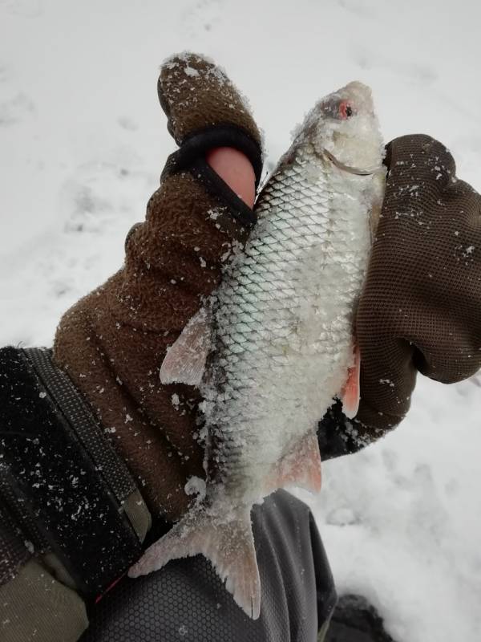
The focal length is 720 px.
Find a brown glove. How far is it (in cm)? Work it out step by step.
Location: (163, 286)
Opposite edges: (150, 507), (211, 64)
Size in pixels = √((211 − 150)² + (507 − 64)²) = 447 px
True size ≈ 19.0 cm
Distance = focal length × true size ÷ size in pixels = 720 × 19.0 ÷ 447 = 30.6 cm
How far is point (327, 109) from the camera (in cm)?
34.3
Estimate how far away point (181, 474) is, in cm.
31.9
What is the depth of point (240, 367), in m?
0.306
